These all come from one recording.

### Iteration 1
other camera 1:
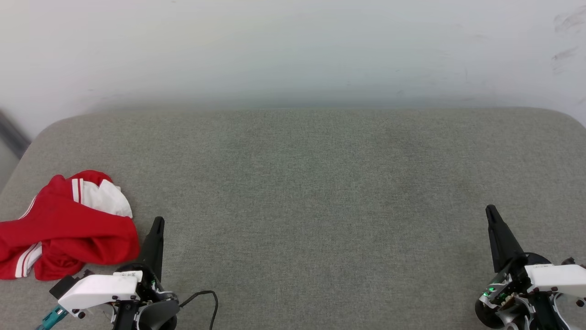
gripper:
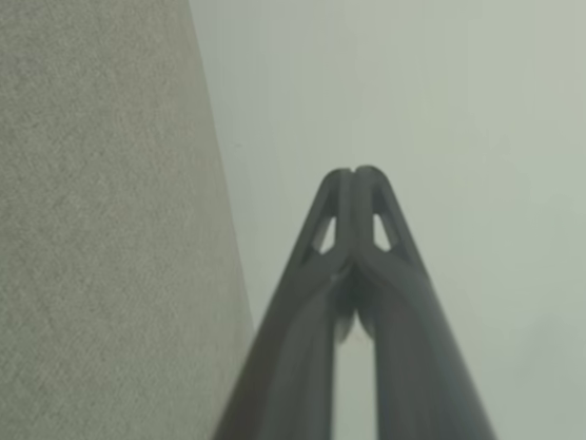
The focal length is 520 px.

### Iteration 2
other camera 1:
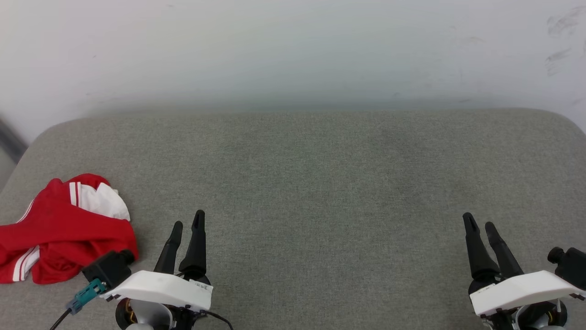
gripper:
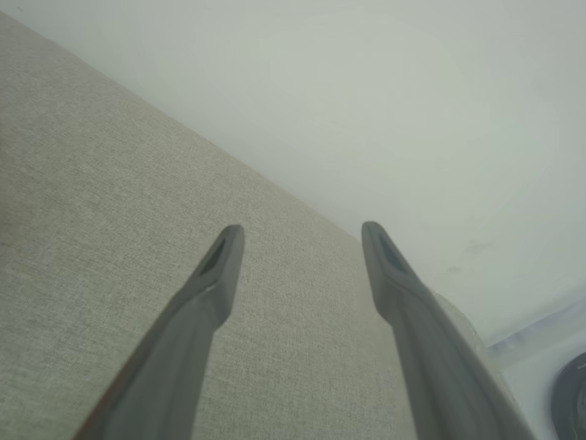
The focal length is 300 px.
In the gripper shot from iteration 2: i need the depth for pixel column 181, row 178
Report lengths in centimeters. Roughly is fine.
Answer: 33 centimeters
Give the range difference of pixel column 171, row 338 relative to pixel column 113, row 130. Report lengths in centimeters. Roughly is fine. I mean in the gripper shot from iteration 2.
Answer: -25 centimeters
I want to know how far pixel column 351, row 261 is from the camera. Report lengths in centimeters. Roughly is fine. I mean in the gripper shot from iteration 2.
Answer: 45 centimeters
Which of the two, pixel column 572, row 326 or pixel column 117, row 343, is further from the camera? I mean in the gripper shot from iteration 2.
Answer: pixel column 572, row 326
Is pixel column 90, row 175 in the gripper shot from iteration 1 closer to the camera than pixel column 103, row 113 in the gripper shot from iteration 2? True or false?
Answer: true
